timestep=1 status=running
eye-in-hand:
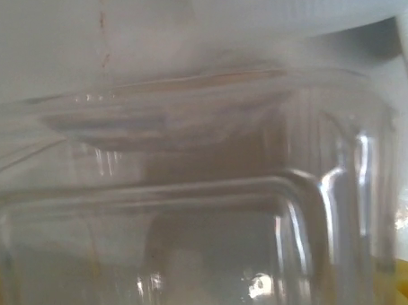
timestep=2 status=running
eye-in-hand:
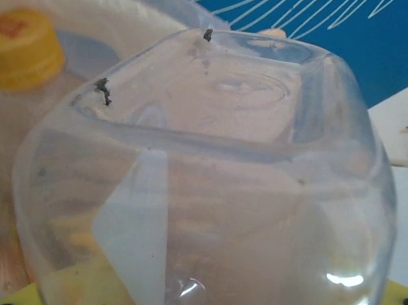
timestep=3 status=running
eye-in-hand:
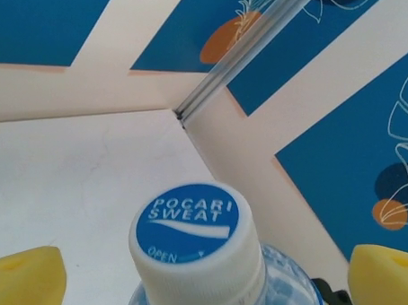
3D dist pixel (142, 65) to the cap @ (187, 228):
61.7 cm
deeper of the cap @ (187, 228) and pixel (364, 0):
pixel (364, 0)
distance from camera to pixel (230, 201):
9.0 cm
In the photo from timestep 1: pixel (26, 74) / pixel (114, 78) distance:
2.4 cm
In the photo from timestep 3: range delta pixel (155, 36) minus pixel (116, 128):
-12.4 cm
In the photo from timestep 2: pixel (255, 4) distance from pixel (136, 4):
16.1 cm
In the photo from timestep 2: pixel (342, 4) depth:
28.4 cm
